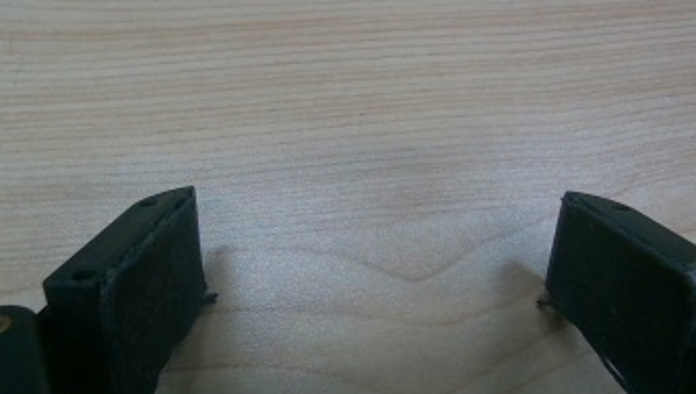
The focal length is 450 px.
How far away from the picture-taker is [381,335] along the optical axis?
0.10m

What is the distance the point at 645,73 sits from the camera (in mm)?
133

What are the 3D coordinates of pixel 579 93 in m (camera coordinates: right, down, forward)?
(0.065, -0.029, 0.129)

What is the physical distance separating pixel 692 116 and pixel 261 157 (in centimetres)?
11.9

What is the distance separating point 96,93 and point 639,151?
150 millimetres

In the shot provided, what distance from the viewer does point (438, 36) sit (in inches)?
5.43

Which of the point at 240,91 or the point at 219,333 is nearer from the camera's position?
the point at 219,333

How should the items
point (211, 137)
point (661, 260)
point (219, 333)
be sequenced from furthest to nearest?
point (211, 137) → point (219, 333) → point (661, 260)

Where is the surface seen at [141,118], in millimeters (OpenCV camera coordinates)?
(-57, -22, 122)

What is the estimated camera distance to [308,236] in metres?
0.11

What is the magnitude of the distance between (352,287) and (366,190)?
25 millimetres

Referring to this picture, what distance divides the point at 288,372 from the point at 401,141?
0.06 metres

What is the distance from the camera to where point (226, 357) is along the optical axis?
0.10 meters

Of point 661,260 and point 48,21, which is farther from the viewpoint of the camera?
point 48,21

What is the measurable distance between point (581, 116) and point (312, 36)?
8.1cm

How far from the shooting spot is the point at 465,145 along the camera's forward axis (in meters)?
0.12

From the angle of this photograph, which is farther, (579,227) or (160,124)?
(160,124)

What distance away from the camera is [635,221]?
0.07 metres

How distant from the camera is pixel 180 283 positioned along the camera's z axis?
81 mm

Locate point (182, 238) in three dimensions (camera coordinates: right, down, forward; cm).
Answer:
(-3.1, 0.8, 8.2)

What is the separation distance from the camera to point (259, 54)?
133mm

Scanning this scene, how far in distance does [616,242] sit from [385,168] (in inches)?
2.25

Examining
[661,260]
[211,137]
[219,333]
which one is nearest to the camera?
[661,260]
